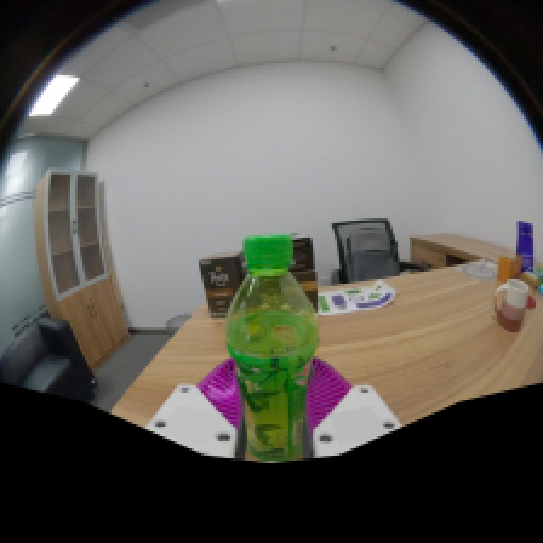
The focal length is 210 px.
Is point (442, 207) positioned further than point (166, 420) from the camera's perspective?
Yes

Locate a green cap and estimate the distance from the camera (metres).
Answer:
[267, 253], 0.100 metres

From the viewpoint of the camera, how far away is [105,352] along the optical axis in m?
1.629

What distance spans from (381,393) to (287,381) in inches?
7.37

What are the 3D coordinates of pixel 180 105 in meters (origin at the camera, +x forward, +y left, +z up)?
(1.432, 0.909, 1.624)

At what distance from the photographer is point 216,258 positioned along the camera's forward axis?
1.599 ft

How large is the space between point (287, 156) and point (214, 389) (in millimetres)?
1719

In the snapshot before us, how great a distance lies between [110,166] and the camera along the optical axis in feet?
5.324

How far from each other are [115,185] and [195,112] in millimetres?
1155

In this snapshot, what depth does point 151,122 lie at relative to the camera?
1.487m

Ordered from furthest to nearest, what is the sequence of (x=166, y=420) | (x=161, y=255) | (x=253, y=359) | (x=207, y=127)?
(x=161, y=255), (x=207, y=127), (x=253, y=359), (x=166, y=420)

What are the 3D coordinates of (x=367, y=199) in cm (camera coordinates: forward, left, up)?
(152.7, -76.3, 56.9)

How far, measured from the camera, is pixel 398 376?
0.217 m

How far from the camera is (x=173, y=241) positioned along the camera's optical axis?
174.8cm

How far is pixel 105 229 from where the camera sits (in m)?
1.795

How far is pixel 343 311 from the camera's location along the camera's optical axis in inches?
17.24

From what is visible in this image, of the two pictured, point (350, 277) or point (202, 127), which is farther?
point (202, 127)

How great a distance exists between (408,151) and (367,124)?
44.9 cm

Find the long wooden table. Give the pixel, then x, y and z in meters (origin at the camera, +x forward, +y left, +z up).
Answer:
[413,340], at (0.279, -0.233, -0.116)
